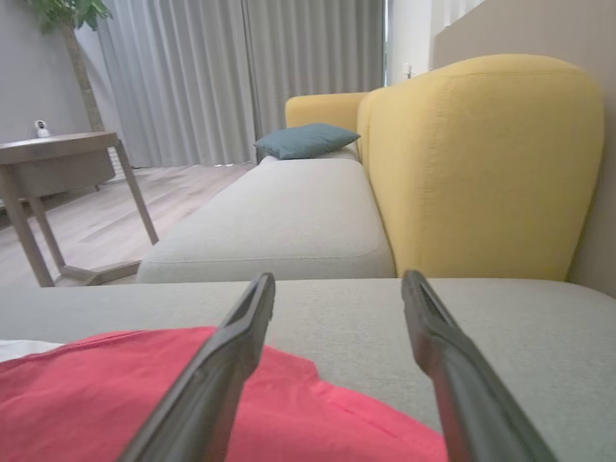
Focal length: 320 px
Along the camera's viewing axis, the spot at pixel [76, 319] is 43 cm out.
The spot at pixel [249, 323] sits 9 cm from the camera.
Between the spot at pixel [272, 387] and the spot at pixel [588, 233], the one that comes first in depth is the spot at pixel [272, 387].
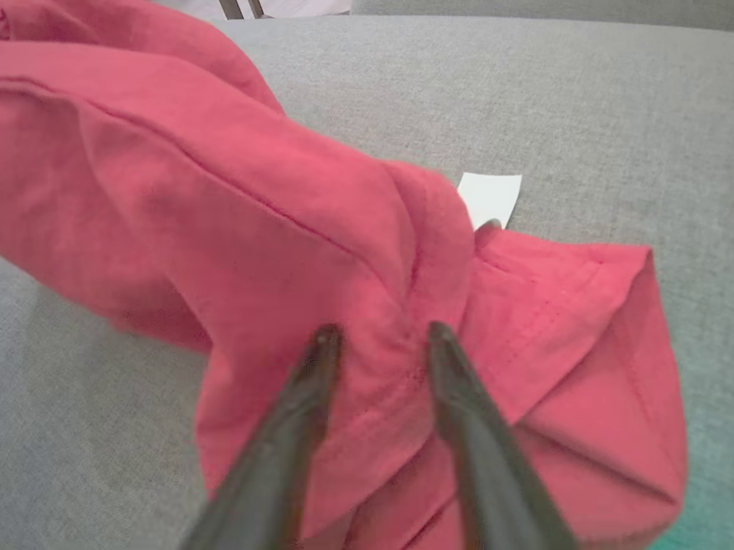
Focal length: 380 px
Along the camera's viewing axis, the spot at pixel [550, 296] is 12 cm out.
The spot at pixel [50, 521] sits 14 cm from the camera.
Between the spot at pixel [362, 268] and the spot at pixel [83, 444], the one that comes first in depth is the spot at pixel [362, 268].
